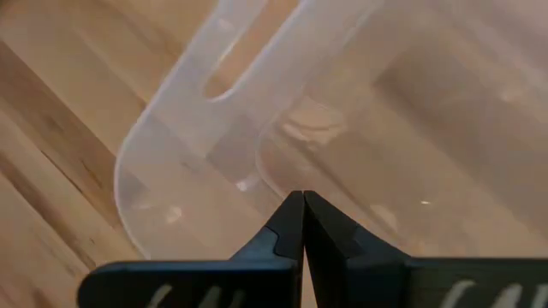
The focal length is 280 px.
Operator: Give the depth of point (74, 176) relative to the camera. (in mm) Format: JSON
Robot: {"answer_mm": 190}
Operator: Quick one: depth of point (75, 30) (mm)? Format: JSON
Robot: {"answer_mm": 173}
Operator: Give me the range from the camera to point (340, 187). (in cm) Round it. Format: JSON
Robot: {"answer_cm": 14}
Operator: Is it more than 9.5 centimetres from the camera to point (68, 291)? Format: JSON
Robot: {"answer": true}
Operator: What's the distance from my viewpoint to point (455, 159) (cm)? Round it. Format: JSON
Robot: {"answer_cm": 13}
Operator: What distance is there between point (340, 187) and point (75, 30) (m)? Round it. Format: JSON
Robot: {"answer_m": 0.19}
